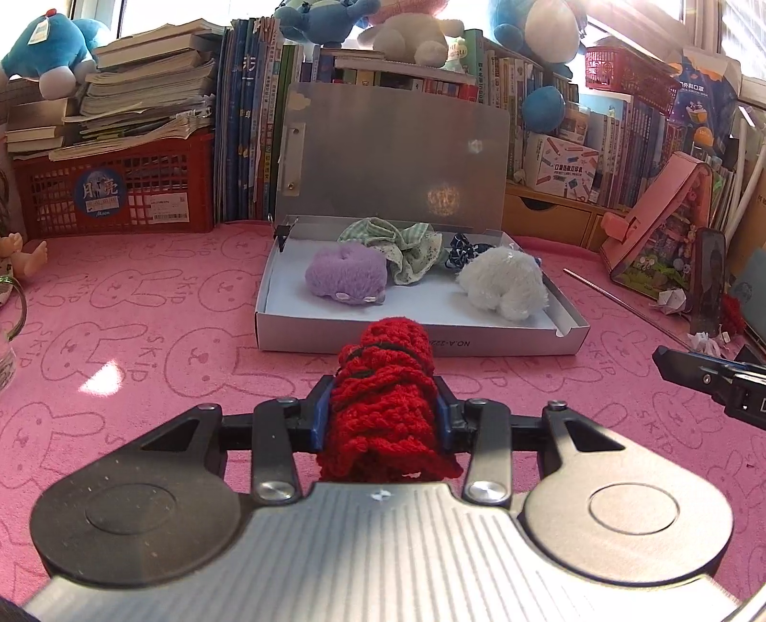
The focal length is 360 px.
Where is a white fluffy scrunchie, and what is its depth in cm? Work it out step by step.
Position in the image: (503, 283)
Edge pixels: (484, 252), (525, 319)
Size in the image = √((525 − 484)² + (319 − 252)²) = 79 px
Physical size ≈ 7.8 cm
Depth = focal length × physical size / size in the image = 360 × 7.8 / 79 = 35.5 cm
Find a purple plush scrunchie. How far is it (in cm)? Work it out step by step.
Position in the image: (346, 279)
Edge pixels: (310, 262), (386, 281)
Size in the image = √((386 − 310)² + (281 − 262)²) = 78 px
Physical size ≈ 7.5 cm
Depth = focal length × physical size / size in the image = 360 × 7.5 / 78 = 34.6 cm
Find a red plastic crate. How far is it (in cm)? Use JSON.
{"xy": [115, 192], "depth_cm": 39.0}
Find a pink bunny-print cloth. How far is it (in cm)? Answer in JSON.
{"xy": [144, 345], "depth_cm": 24.7}
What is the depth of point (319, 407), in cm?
11.0
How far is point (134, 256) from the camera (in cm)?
36.6
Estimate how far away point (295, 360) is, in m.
0.264
